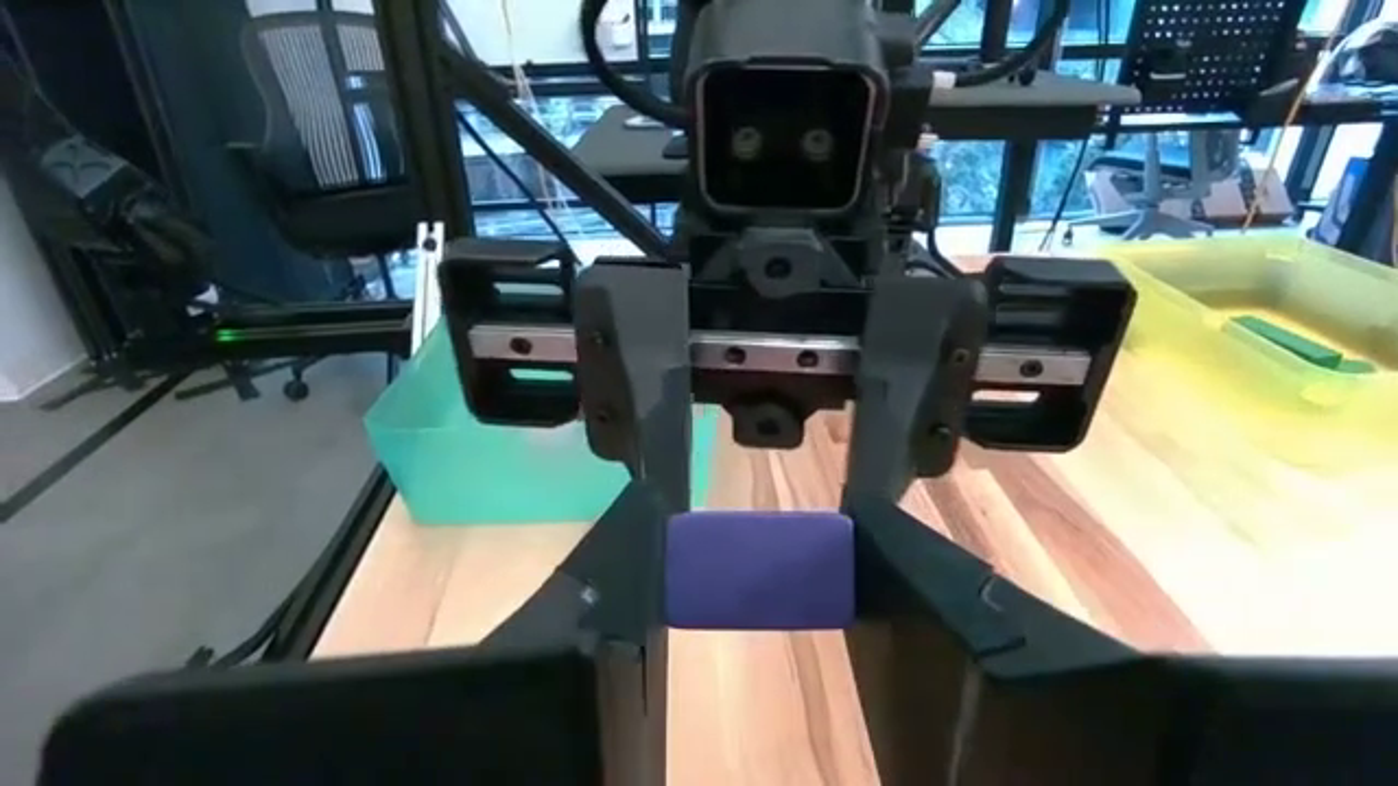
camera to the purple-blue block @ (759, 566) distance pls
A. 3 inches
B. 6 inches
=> A
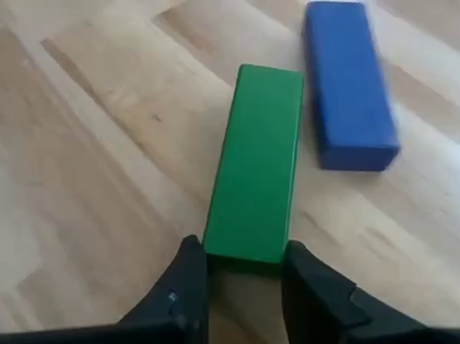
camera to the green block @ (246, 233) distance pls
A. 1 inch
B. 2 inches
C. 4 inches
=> C
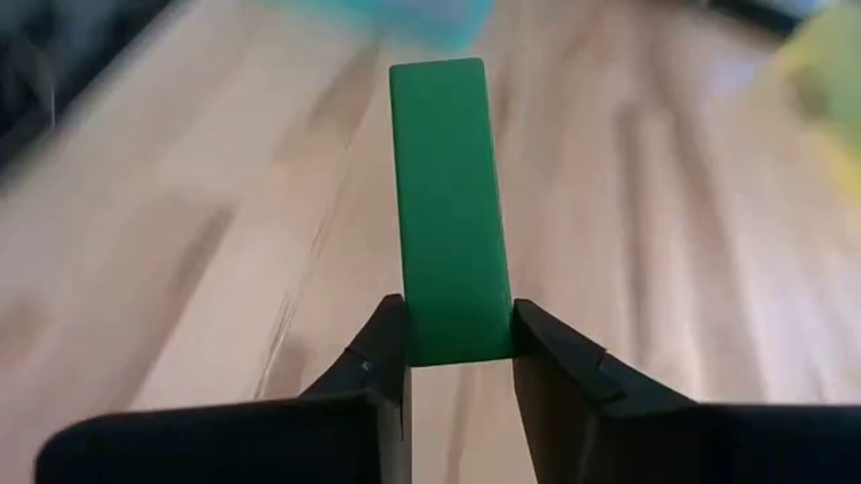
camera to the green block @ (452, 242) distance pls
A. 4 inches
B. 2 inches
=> A
